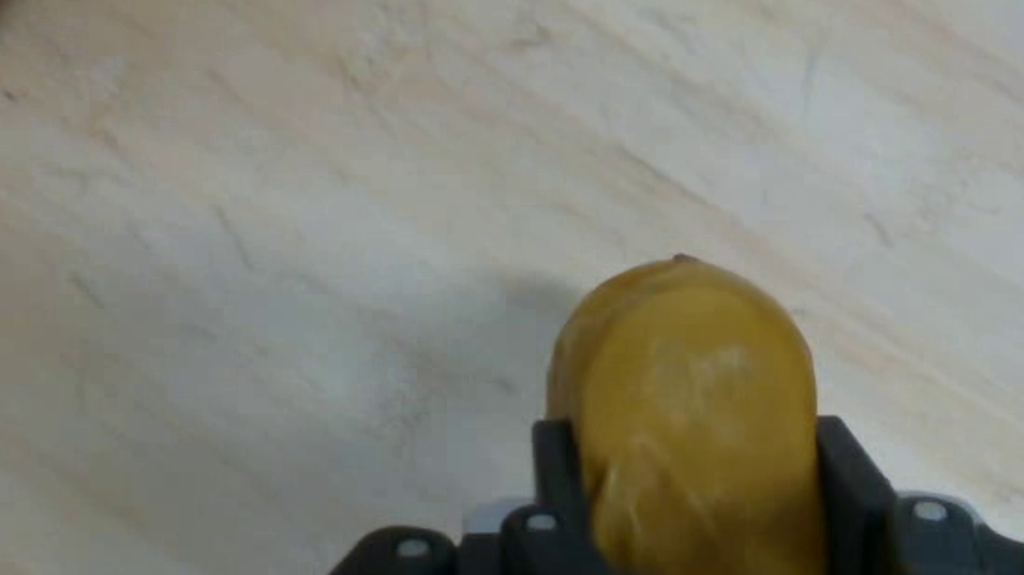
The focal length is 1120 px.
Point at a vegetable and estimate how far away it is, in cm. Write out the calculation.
Pixel: (693, 447)
Edge pixels: (581, 465), (815, 448)
Apparent size = sqrt((815 - 581)^2 + (465 - 448)^2) = 235 px
True size: about 3.7 cm
Depth = focal length * true size / apparent size = 1120 * 3.7 / 235 = 17.6 cm
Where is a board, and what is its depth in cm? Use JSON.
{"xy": [283, 280], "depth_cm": 28.1}
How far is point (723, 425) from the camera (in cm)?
17.3
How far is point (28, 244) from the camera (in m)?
0.28
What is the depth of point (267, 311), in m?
0.28
